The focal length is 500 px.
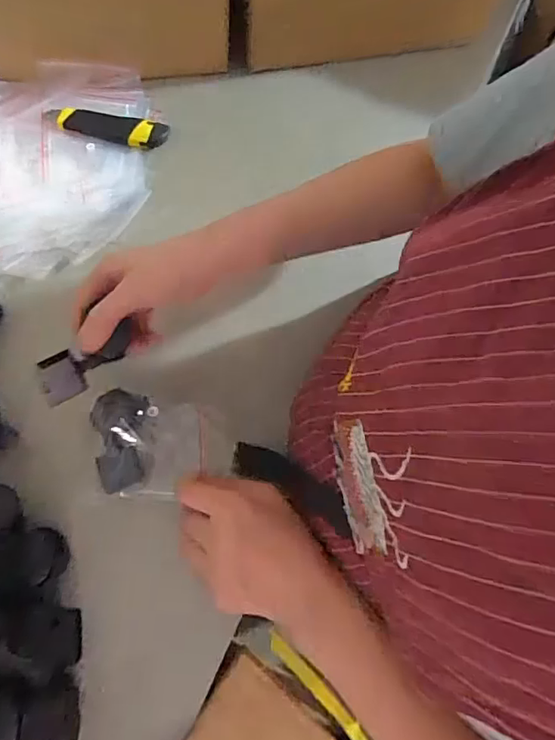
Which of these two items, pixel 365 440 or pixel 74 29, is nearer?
pixel 365 440

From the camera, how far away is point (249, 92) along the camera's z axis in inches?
23.88

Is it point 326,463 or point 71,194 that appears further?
point 71,194

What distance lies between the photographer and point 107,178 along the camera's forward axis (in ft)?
1.787

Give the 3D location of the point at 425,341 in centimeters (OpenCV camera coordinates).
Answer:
(7.0, -1.8, 25.8)

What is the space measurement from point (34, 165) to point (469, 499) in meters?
0.562

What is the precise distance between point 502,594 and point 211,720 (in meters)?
0.320

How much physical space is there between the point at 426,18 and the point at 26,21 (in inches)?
19.72

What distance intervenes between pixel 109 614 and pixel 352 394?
0.964ft

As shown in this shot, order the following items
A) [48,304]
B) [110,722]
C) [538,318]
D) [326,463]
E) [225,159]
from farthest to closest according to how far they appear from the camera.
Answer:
[225,159] → [48,304] → [110,722] → [326,463] → [538,318]

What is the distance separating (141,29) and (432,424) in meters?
0.605

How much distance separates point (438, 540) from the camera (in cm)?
25.4

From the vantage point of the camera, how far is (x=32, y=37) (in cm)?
52.8

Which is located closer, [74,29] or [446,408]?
[446,408]

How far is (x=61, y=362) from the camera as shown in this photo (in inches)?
15.49

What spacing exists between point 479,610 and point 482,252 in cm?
14.8

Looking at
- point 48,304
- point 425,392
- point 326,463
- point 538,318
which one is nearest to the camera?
point 538,318

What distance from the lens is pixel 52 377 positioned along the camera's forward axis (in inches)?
15.35

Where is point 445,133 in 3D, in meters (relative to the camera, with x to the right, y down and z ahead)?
(0.130, -0.187, 0.381)

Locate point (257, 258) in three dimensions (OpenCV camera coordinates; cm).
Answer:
(-1.9, -10.1, 42.9)

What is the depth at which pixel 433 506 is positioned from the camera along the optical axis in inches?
10.11

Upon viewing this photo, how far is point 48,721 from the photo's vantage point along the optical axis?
1.352 feet

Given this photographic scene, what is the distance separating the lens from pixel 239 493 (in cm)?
41.5
